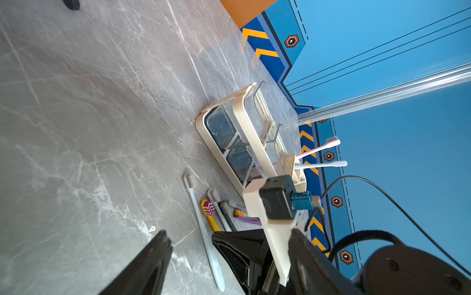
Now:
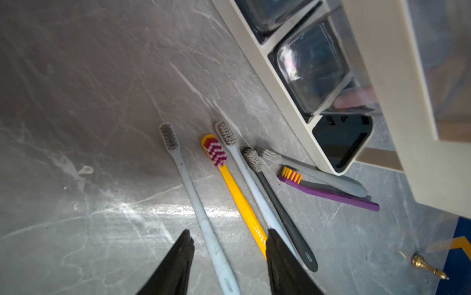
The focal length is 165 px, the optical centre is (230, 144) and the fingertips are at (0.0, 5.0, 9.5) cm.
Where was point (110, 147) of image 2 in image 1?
[164, 213]
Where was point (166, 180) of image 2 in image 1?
[187, 228]
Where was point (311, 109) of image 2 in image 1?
[243, 178]
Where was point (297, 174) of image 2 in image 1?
[242, 212]
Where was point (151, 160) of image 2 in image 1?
[181, 217]
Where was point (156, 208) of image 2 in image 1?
[183, 249]
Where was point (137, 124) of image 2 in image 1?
[175, 197]
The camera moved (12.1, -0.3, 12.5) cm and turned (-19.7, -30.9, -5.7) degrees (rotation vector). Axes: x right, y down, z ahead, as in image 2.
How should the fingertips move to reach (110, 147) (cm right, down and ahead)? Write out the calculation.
Same point in image 1: (164, 213)
Lens distortion: small
Corrected for the turn = (164, 213) rotated by (19.7, 30.9, 5.7) degrees = (255, 148)
Parallax in x = 255 - 110 = 145 px
Pixels from centre = 255 - 230 = 25 px
Depth = (focal length × move right - pixels from centre × move ahead) / parallax = (165 × 12.1 - 25 × 12.5) / 145 = (1996.5 - 312.5) / 145 = 1684 / 145 = 11.6 cm
Right of the camera = (x - centre x) × depth / focal length = (110 - 230) × 11.6 / 165 = -8.4 cm
Down from the camera = (y - centre y) × depth / focal length = (147 - 144) × 11.6 / 165 = 0.2 cm
From the fingertips = (right, down, depth) - fingertips = (-8.4, 0.2, 11.6) - (0.0, 5.0, 9.5) = (-8.4, -4.8, 2.1) cm
Between the fingers? no
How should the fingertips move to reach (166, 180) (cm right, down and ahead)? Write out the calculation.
Same point in image 1: (187, 228)
Lens distortion: small
Corrected for the turn = (187, 228) rotated by (19.7, 30.9, 5.7) degrees = (274, 164)
Parallax in x = 274 - 166 = 108 px
Pixels from centre = 274 - 230 = 44 px
Depth = (focal length × move right - pixels from centre × move ahead) / parallax = (165 × 12.1 - 44 × 12.5) / 108 = (1996.5 - 550) / 108 = 1446.5 / 108 = 13.4 cm
Right of the camera ≈ -5.2 cm
Down from the camera ≈ 2.7 cm
From the fingertips = (right, down, depth) - fingertips = (-5.2, 2.7, 13.4) - (0.0, 5.0, 9.5) = (-5.2, -2.3, 3.9) cm
Between the fingers? no
